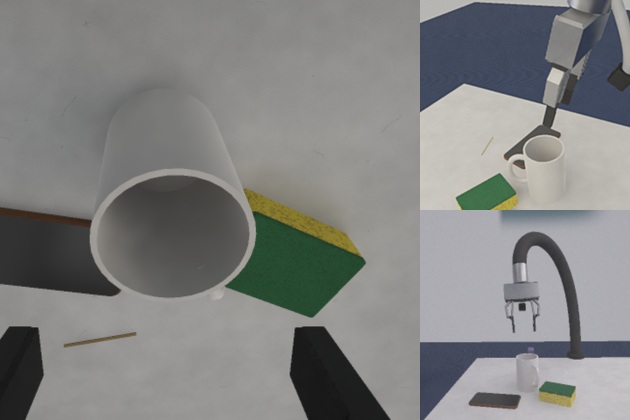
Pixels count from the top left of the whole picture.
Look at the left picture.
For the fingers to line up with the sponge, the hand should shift 4 in right.
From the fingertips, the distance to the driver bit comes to 12 in.
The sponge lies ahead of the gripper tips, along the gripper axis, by 7 in.
